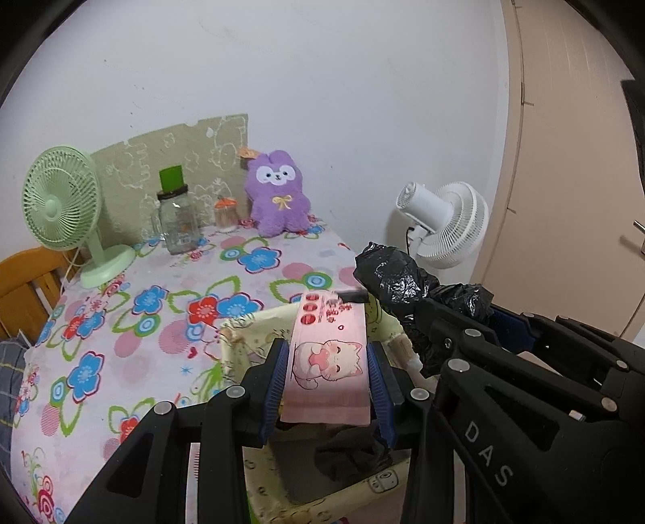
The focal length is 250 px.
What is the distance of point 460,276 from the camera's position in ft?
3.858

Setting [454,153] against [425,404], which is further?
[454,153]

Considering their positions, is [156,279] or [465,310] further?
[156,279]

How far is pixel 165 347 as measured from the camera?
0.906ft

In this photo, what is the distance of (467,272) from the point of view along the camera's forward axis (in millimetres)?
1167

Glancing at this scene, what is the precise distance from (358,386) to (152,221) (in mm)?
670

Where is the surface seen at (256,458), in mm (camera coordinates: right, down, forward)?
(-38, 98, 109)

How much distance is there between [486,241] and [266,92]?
113.2cm

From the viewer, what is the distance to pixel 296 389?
0.357 ft

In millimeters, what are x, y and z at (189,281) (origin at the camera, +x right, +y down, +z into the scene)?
(-242, -1, 397)

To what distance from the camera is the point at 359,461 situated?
0.131 meters

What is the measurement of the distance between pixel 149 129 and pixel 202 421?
0.660 meters

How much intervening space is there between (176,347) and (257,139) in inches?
20.24

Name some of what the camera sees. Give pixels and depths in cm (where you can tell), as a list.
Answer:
- green fan [60, 202]
- flowered table [133, 323]: 30.4 cm
- purple plush [278, 194]: 51.4 cm
- glass jar [177, 222]
- pink tissue pack [328, 355]: 11.9 cm

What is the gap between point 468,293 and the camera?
0.110 meters

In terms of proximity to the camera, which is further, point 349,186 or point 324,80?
point 349,186

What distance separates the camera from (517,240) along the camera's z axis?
2.817ft

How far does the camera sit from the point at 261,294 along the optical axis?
1.228ft
